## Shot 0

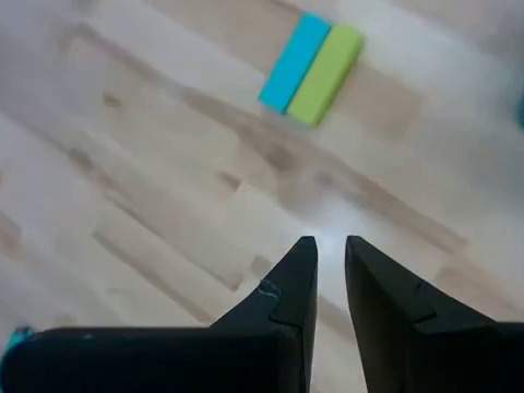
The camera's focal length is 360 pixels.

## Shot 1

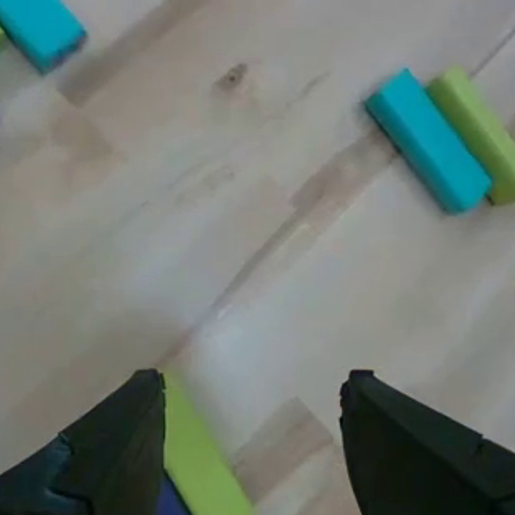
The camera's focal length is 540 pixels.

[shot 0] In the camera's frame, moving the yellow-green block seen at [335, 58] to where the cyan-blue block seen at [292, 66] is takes 3.3 cm left, 0.2 cm down and 0.9 cm forward.
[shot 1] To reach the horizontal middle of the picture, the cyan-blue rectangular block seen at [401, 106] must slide left.
